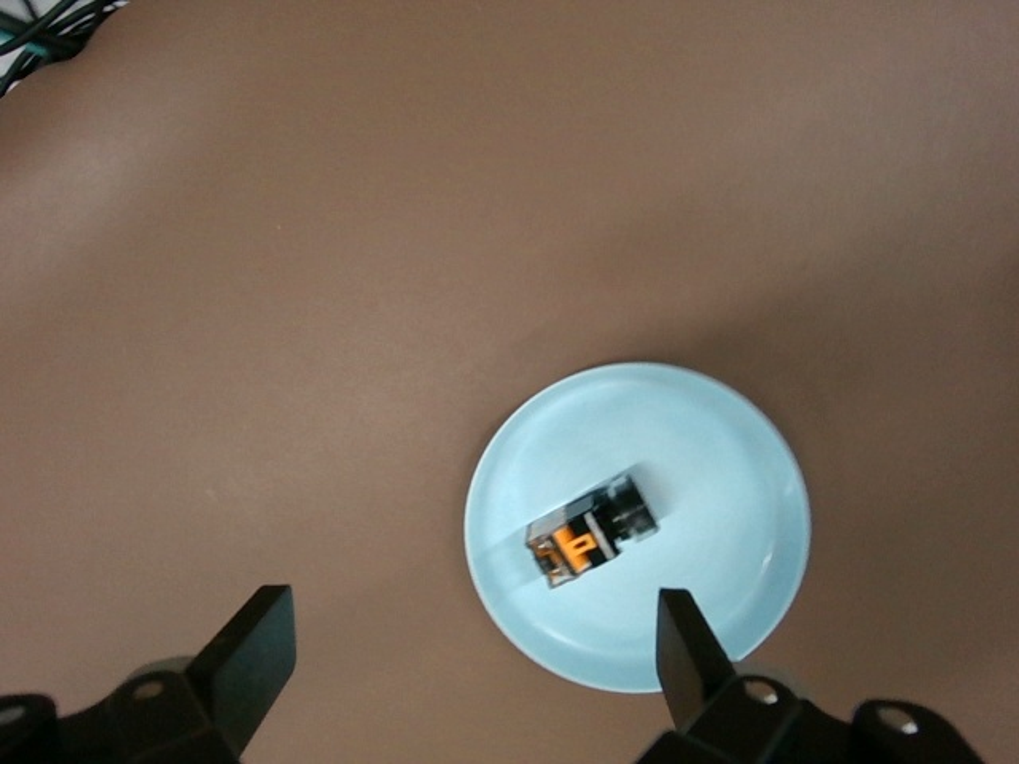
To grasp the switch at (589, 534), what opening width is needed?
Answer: ~3.7 cm
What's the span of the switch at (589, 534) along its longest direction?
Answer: ~6.6 cm
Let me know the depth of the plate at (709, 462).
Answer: ~33.9 cm
